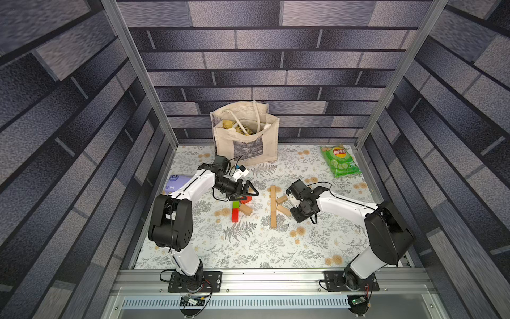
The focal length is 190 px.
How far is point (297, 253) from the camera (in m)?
0.823
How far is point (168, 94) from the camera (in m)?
1.004
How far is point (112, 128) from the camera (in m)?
0.734
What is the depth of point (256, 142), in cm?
97.8
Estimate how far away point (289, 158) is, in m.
1.166
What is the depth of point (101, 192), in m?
0.682
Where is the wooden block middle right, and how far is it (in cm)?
(273, 214), 93.0 cm
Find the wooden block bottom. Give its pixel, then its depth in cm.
(273, 204), 96.6 cm
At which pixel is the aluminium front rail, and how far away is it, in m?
(287, 282), 0.770 m
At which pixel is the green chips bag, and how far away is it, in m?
(338, 158), 1.079 m
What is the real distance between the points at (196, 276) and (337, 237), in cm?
60.8
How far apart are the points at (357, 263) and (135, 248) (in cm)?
93.1
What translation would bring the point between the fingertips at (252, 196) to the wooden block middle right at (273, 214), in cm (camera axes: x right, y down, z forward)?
10.3, 10.1, 8.4
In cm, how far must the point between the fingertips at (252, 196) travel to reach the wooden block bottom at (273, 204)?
16.9
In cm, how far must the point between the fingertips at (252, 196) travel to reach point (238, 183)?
10.8
